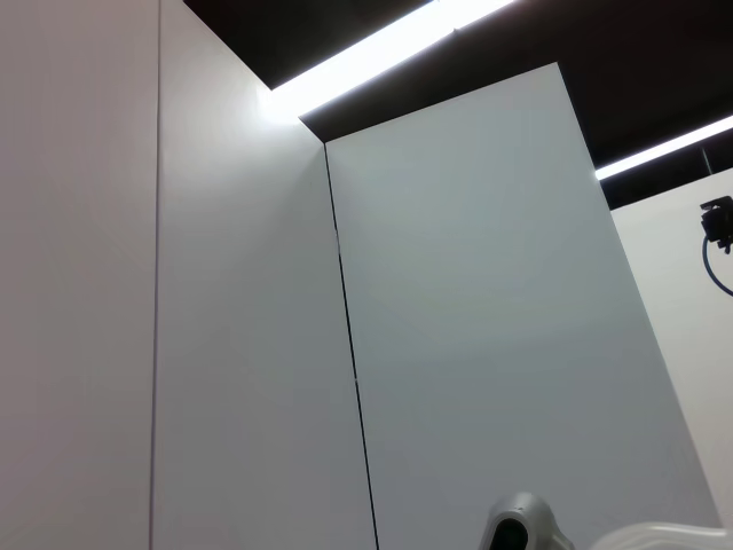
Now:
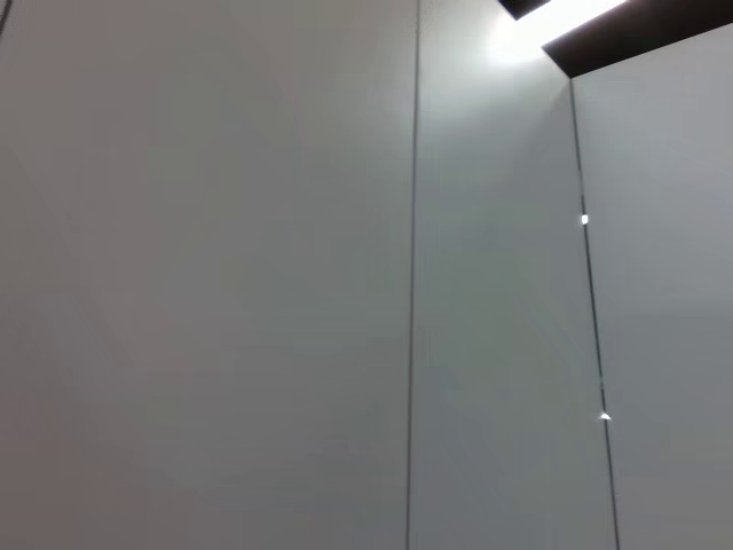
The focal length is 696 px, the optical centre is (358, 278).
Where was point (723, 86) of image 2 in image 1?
[454, 152]
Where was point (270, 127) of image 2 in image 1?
out of view
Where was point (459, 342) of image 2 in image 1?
[215, 414]
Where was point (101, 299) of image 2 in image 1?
out of view
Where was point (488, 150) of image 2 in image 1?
[242, 213]
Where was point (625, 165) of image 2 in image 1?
[377, 224]
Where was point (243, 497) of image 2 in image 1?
out of view
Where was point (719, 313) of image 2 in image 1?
[464, 359]
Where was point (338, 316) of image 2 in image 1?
[63, 405]
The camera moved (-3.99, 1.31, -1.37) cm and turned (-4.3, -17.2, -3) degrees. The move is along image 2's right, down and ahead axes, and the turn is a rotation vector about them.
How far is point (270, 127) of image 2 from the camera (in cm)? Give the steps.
In image 1: out of view, so can't triangulate
Depth by eye ≈ 55.8 cm
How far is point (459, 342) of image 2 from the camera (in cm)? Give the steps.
In image 1: (215, 414)
Lens distortion: small
With the camera's turn undone = (215, 414) rotated by (4.3, 17.2, 3) degrees = (421, 356)
Shift in x = 421 − 459 = -38 px
Pixels from centre = 421 − 358 = 63 px
Depth = (focal length × move right − pixels from centre × move ahead) ÷ shift = (696 × (-3.99) − 63 × (-1.37)) ÷ (-38) = (-2777.04 − (-86.31)) ÷ (-38) = -2690.73 ÷ (-38) = 70.8 cm
